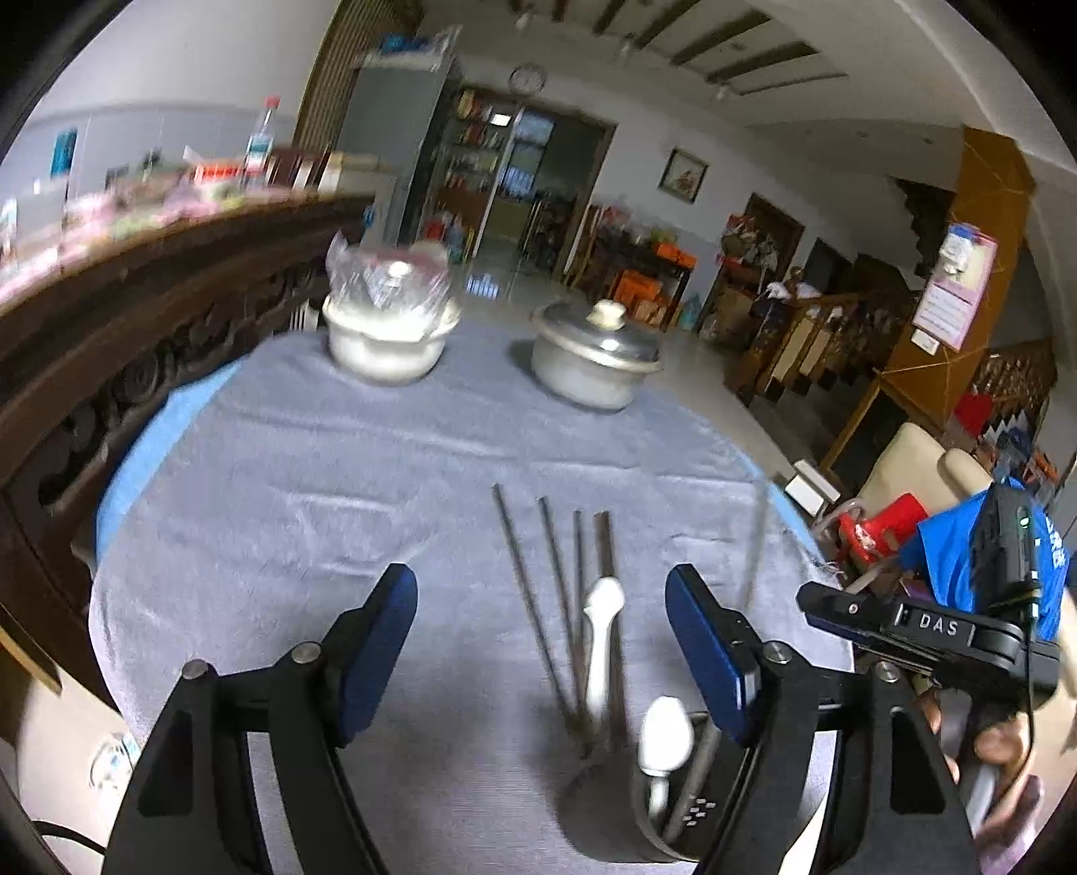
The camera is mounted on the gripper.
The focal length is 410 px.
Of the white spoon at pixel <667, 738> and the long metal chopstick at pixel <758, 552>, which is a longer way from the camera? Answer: The long metal chopstick
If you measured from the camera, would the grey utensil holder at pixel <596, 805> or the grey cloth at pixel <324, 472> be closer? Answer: The grey utensil holder
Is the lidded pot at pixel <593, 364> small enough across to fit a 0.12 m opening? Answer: No
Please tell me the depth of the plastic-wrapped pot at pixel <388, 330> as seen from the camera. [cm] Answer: About 43.3 cm
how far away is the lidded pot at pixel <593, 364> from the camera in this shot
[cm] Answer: About 55.2 cm
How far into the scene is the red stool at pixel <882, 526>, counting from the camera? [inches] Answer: About 51.5 in
